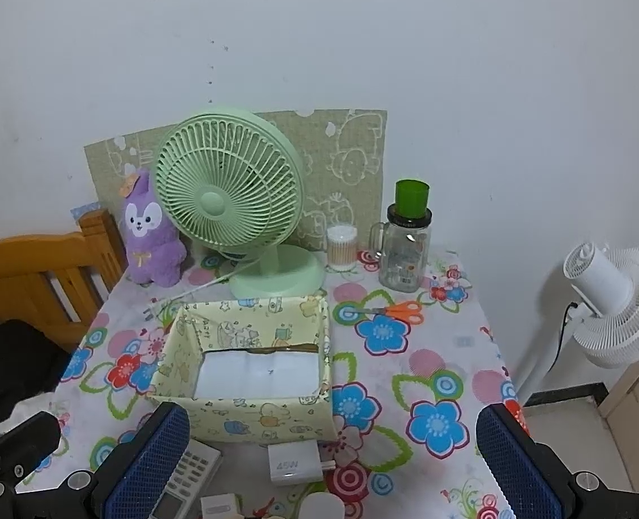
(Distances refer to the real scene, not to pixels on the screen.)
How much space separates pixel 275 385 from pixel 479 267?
0.539 metres

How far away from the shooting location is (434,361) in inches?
17.93

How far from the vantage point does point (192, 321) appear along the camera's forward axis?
441 mm

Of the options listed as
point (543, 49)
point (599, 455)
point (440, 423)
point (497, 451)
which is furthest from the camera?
point (599, 455)

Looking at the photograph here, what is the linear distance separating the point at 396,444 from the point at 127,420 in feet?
1.174

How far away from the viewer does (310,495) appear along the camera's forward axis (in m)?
0.296

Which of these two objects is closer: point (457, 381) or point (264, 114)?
point (457, 381)

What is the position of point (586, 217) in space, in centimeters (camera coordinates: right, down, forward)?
(62.4, -12.4, 64.0)

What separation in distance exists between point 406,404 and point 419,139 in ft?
1.465

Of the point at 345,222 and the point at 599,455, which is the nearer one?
the point at 345,222

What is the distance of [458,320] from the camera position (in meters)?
0.522

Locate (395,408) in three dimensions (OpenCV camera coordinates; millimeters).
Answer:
(95, 184, 397)

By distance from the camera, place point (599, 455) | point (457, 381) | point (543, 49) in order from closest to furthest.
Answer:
point (457, 381) → point (543, 49) → point (599, 455)

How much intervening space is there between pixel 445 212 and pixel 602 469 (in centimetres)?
119.4

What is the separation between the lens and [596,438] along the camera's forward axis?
2.999ft

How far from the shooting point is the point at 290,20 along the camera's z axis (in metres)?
0.471

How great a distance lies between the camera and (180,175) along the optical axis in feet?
1.322

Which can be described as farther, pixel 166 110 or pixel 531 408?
pixel 531 408

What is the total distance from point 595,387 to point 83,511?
5.395 ft

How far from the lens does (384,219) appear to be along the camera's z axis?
2.217ft

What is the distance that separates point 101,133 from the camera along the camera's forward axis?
562mm

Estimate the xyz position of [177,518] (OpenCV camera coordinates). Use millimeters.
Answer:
(-155, 265, 267)

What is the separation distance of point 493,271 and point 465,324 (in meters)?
0.289
